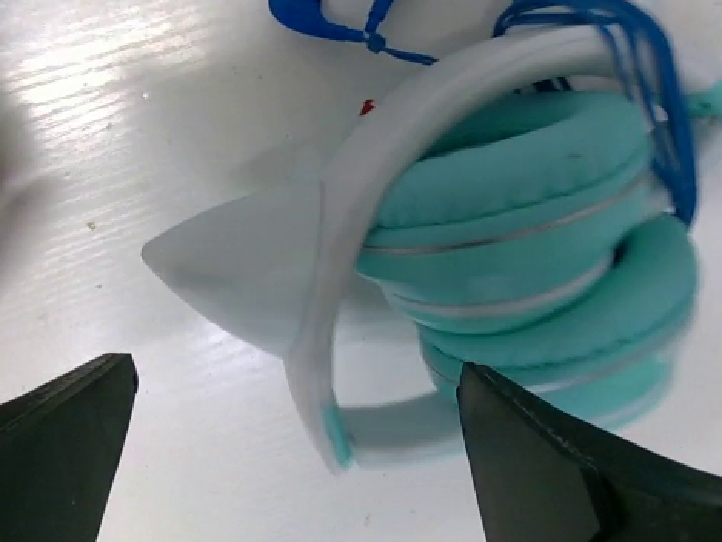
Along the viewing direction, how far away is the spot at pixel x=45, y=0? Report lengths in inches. Approximately 6.9 inches.
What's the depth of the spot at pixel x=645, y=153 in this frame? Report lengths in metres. Approximately 0.163 metres.
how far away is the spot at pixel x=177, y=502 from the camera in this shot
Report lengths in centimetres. Approximately 25.5 centimetres.
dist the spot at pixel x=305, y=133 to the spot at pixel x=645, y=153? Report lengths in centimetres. Approximately 10.2 centimetres.
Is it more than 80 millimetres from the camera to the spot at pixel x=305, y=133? Yes.
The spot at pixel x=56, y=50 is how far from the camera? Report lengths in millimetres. Approximately 180 millimetres.
